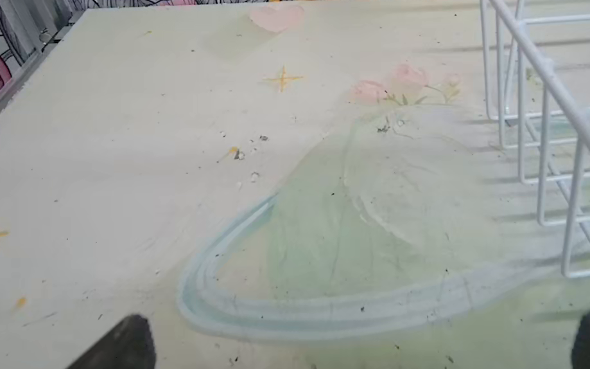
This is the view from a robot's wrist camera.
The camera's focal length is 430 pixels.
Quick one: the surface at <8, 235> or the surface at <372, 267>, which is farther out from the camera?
The surface at <8, 235>
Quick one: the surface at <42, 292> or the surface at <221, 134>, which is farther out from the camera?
The surface at <221, 134>
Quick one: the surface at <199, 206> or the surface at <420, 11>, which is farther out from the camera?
The surface at <420, 11>
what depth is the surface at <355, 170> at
270 mm
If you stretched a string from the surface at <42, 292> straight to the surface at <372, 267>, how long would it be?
163 mm
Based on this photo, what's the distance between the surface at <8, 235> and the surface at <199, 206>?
100 mm
